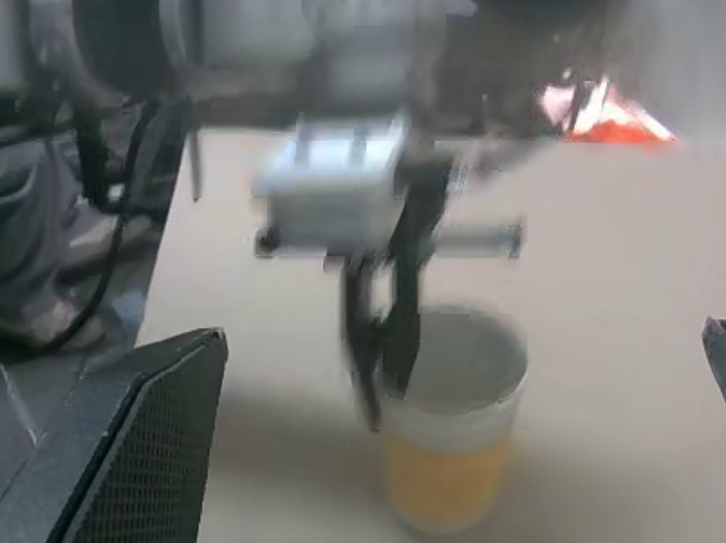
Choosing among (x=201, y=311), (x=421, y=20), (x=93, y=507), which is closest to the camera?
(x=93, y=507)

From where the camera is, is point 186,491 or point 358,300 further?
point 358,300

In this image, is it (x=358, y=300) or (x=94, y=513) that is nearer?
(x=94, y=513)

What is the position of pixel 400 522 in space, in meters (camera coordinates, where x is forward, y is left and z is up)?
(0.352, -0.019, -0.125)

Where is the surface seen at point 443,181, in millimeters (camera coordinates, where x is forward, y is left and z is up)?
(277, -31, 35)

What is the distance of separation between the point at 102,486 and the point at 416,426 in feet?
0.840

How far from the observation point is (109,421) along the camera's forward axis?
0.071 metres

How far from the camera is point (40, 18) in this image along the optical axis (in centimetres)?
31.3

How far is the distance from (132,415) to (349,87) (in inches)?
9.66

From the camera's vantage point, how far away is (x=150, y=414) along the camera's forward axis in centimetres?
7.5

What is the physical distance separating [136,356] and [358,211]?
0.191 metres

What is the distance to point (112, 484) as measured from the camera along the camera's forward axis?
67 millimetres

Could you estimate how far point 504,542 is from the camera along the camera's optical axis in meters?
0.343

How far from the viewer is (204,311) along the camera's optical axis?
0.484 m

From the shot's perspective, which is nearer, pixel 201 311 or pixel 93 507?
pixel 93 507

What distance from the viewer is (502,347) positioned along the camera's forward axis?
335 mm

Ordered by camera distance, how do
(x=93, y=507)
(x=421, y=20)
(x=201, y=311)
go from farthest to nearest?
(x=201, y=311) > (x=421, y=20) > (x=93, y=507)

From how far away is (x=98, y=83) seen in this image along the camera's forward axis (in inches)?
12.67

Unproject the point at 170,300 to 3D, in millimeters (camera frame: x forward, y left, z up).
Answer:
(493, 131, -20)

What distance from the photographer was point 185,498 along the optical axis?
8.3 cm

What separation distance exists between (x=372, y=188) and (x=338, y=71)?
6.3cm

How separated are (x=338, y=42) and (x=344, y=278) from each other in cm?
9.7
